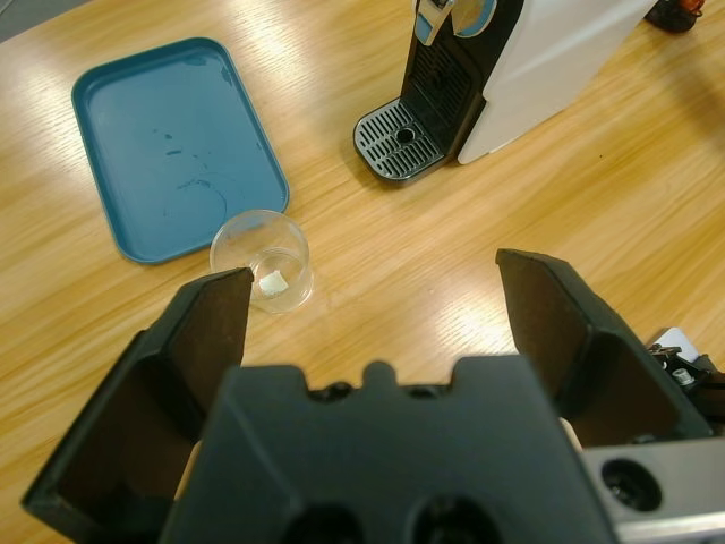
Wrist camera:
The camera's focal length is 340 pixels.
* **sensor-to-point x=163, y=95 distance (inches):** 14.3
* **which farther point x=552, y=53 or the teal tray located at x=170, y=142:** teal tray located at x=170, y=142
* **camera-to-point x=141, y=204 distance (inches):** 13.3
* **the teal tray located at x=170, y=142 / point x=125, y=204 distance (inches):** 3.2
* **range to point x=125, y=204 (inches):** 13.2
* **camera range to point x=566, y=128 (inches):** 16.0
